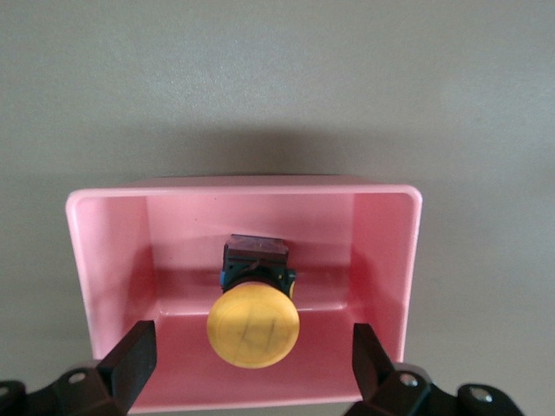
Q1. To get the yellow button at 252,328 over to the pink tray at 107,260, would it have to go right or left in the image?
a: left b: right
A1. a

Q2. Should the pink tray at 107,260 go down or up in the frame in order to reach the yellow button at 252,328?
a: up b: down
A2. b

